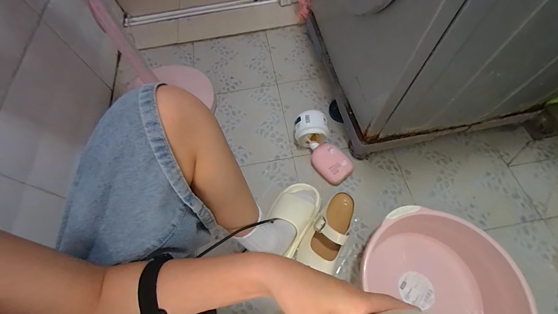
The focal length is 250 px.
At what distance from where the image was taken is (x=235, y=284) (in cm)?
25.2

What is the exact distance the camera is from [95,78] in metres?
0.915

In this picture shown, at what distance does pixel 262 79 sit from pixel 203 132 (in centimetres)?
63.3

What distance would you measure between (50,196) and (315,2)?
103.0 centimetres

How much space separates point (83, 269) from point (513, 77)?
0.794m

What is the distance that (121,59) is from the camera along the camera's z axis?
97.0cm

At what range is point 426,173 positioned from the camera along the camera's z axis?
2.388 ft

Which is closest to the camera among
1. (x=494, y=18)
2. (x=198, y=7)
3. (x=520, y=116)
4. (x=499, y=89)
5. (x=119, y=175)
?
(x=119, y=175)

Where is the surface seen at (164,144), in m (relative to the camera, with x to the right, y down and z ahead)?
(-0.132, -0.014, 0.285)

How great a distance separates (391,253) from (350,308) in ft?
1.552

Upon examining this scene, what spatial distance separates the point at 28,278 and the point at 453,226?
0.705m

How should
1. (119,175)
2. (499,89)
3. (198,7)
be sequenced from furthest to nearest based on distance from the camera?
1. (198,7)
2. (499,89)
3. (119,175)

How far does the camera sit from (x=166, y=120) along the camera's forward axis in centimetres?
28.6

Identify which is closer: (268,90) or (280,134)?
(280,134)

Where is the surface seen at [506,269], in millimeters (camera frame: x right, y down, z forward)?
(459, 226, 497)

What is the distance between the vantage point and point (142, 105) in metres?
0.276

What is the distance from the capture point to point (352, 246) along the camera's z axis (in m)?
0.647

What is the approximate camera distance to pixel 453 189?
0.703 metres

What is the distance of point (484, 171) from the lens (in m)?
0.727

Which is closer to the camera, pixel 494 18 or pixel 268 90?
pixel 494 18

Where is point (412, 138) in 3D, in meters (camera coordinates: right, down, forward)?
(0.378, -0.052, 0.701)

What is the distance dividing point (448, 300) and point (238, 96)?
81.9cm
